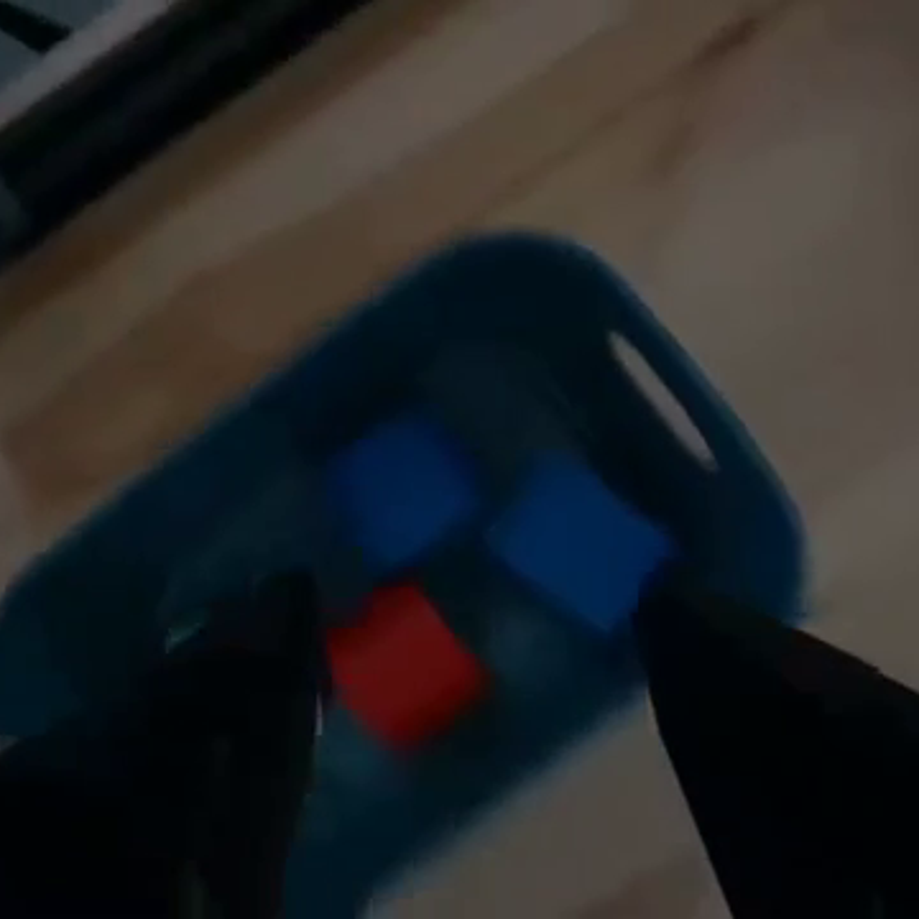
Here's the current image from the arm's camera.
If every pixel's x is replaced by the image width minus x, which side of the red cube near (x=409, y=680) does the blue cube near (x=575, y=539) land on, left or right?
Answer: left
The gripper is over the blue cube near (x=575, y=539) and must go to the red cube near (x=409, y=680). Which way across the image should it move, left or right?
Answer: left
